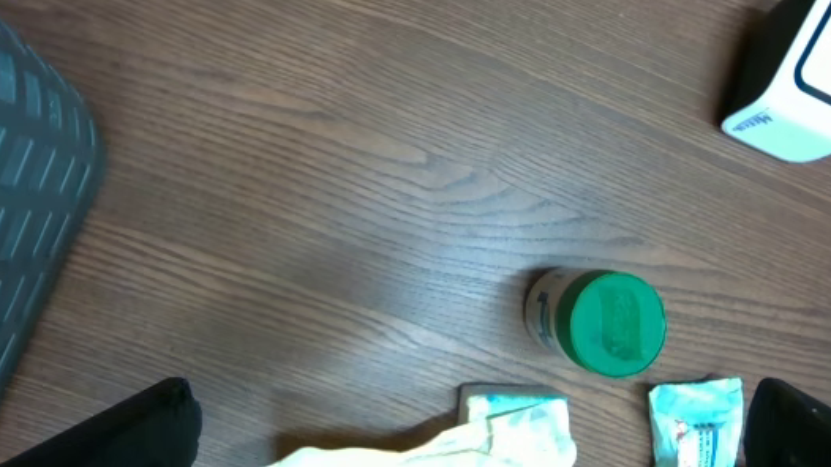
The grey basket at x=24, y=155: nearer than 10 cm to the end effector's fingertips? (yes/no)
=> no
